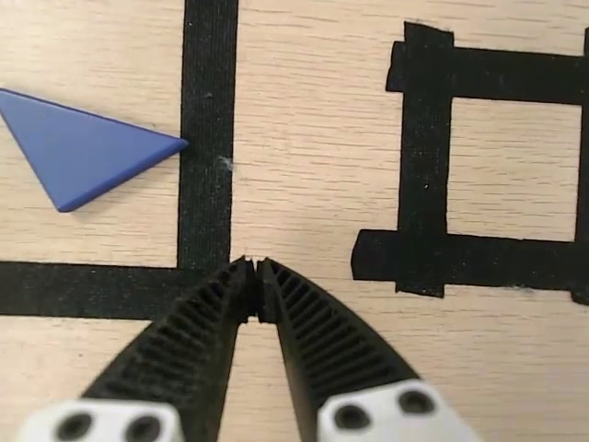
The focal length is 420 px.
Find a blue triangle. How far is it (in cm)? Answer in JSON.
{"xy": [84, 151], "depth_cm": 13.7}
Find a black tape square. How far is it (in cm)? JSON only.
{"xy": [208, 110], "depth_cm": 14.8}
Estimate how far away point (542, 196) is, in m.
0.16
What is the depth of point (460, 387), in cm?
15.5
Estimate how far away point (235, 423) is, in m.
0.15
